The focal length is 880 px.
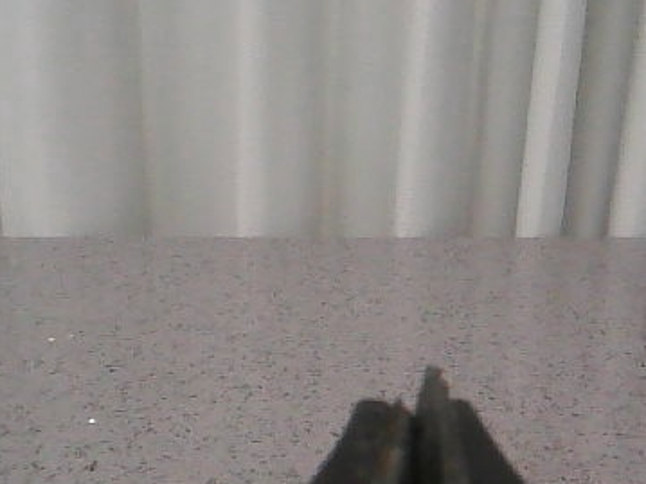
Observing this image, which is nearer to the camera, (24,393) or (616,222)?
(24,393)

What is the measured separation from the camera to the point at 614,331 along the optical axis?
573 mm

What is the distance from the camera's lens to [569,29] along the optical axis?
692 millimetres

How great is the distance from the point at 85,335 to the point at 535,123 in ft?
1.290

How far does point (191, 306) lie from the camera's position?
0.610 metres

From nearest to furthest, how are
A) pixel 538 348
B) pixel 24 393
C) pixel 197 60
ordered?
pixel 24 393, pixel 538 348, pixel 197 60

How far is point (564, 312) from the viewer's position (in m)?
0.604

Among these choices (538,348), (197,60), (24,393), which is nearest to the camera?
(24,393)

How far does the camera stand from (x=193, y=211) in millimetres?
749

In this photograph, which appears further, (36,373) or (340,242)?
(340,242)

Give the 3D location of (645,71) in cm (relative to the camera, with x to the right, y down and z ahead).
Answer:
(26.8, -14.3, 71.8)

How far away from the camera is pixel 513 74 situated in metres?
0.721

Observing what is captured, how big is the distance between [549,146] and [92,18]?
37.2 centimetres

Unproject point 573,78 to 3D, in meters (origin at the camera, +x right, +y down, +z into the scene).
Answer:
(0.205, -0.134, 0.710)

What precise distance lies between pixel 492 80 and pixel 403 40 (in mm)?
84

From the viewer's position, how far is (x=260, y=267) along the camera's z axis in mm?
679

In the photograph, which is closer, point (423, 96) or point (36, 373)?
point (36, 373)

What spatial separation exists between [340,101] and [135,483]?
15.62 inches

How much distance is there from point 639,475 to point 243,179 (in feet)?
1.333

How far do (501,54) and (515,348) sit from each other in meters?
0.278

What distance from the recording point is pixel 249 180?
0.721 m

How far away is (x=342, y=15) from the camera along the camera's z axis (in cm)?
70.8

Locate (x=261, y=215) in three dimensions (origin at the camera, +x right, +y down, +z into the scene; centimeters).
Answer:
(-5.0, -2.2, 73.8)
